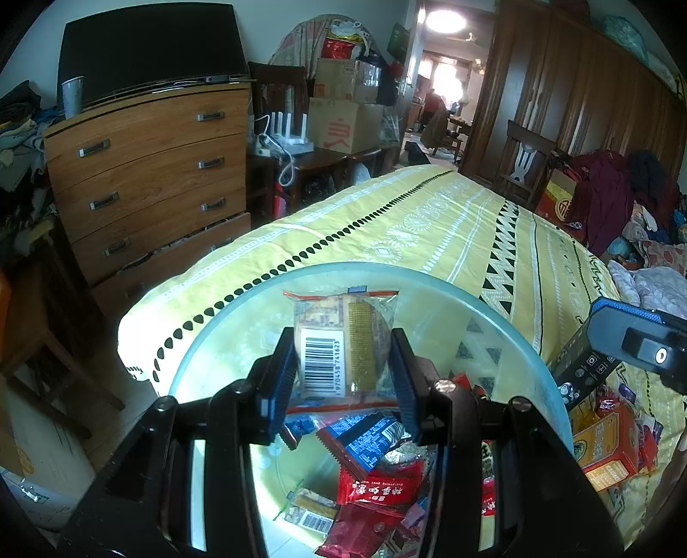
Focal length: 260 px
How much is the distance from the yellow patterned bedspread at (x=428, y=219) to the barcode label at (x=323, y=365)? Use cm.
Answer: 64 cm
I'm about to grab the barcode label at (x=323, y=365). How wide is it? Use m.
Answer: 0.02 m
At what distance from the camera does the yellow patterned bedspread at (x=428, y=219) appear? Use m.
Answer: 0.66 m
